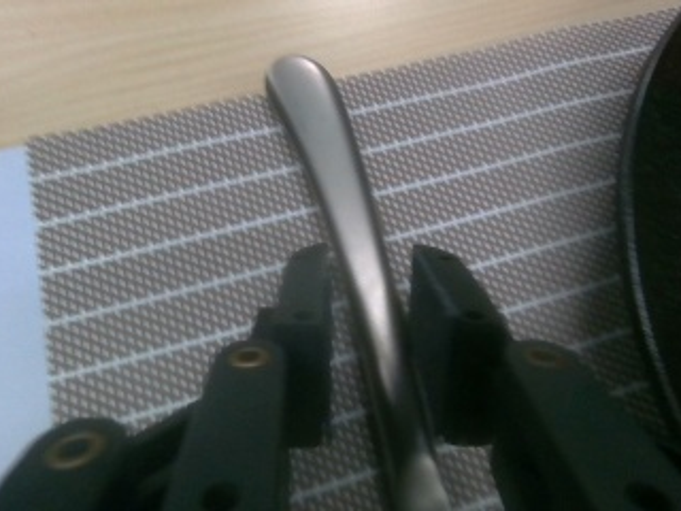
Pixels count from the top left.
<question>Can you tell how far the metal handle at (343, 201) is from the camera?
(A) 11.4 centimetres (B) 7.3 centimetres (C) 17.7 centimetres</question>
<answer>A</answer>
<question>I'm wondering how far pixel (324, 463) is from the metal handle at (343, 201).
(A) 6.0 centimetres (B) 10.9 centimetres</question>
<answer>A</answer>
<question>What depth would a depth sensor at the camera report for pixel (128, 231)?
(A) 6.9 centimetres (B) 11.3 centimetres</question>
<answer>B</answer>
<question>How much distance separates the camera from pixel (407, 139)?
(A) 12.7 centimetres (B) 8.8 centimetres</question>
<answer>A</answer>
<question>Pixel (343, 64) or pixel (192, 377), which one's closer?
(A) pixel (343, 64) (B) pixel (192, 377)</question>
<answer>B</answer>
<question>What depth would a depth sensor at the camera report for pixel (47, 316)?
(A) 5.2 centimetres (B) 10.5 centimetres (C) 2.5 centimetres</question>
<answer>B</answer>
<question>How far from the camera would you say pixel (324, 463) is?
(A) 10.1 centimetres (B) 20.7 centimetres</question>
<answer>A</answer>
